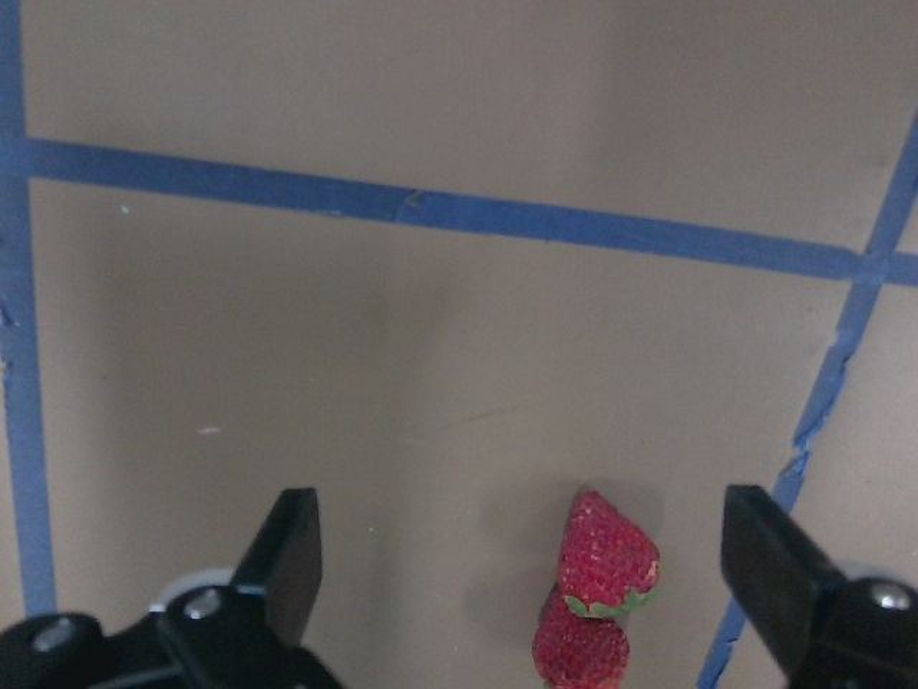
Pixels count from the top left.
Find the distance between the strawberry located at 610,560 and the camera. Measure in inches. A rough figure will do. It's roughly 8 in from the lens.
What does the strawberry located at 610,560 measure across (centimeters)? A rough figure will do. I'd estimate 3 cm.
